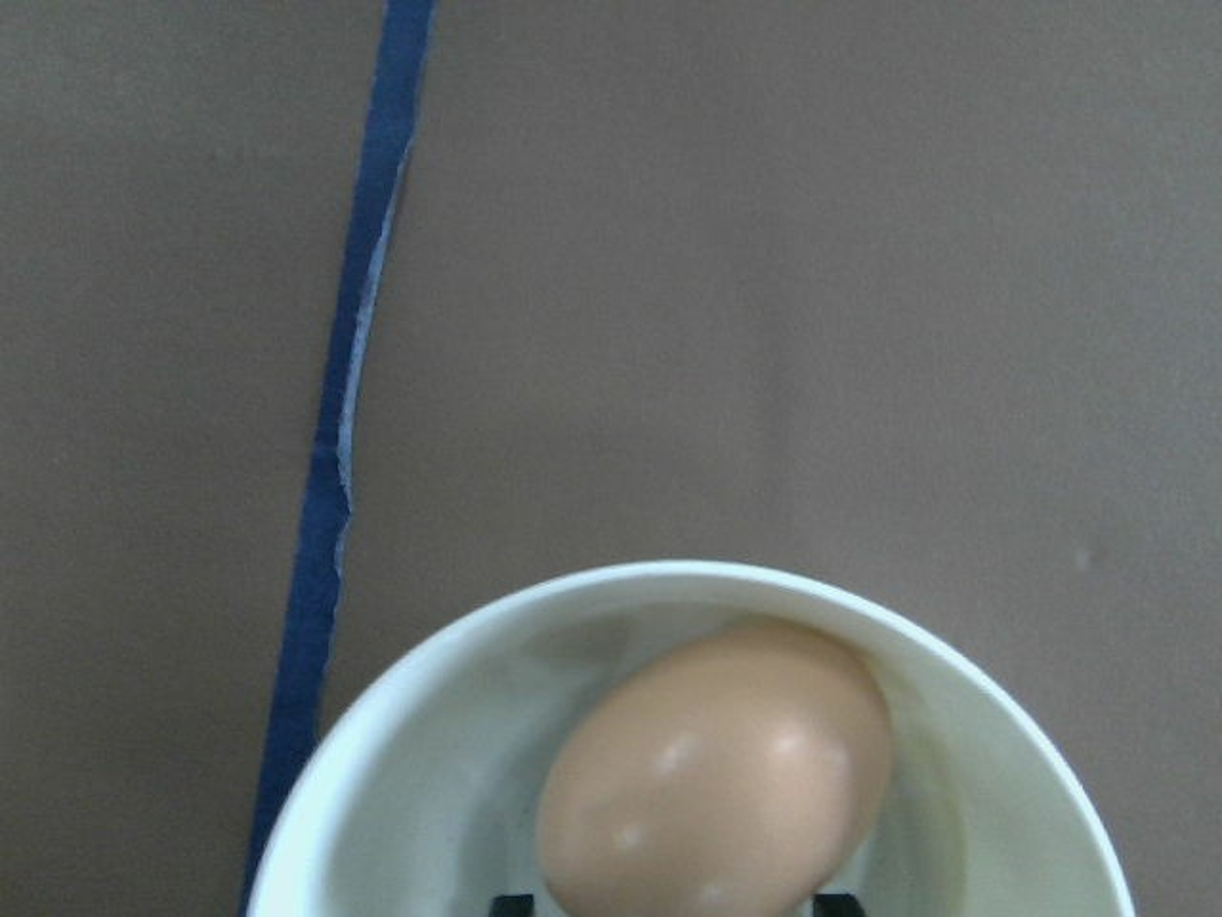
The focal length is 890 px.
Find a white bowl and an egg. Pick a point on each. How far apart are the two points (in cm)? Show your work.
White bowl: at (409, 810), depth ≈ 15.6 cm
Egg: at (718, 784), depth ≈ 13.6 cm
Gap in the image plane ≈ 5.3 cm
Depth gap = 15.6 - 13.6 = 2.0 cm
Straight-line distance = √(gap in the image plane² + depth gap²) = √(5.3² + 2.0²) = 5.7 cm
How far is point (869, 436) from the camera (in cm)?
16.9
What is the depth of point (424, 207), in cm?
17.5
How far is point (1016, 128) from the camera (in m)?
0.169
